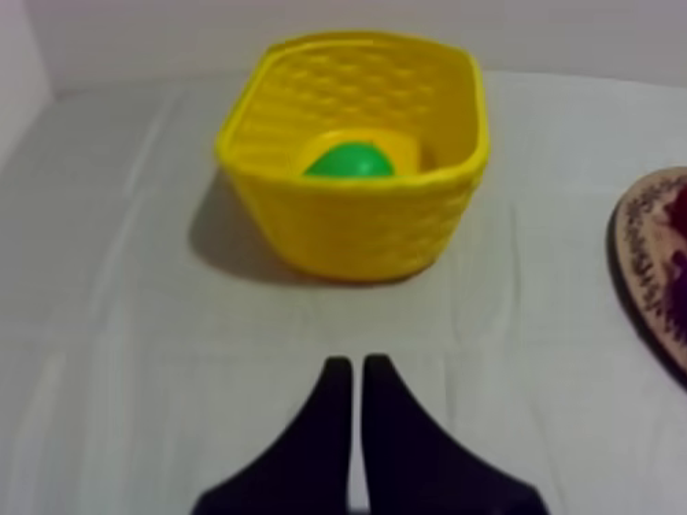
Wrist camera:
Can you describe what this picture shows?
A dark two-fingered gripper points toward a yellow basket holding a green object on a pale, creased surface, with part of a round patterned item at the right edge.
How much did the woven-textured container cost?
Can't tell from the photo.
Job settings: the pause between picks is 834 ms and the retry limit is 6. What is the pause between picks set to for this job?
The pause between picks is set to 834 ms.
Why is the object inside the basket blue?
It's green, not blue.
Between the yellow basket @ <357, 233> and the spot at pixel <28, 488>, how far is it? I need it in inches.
About 11.6 inches.
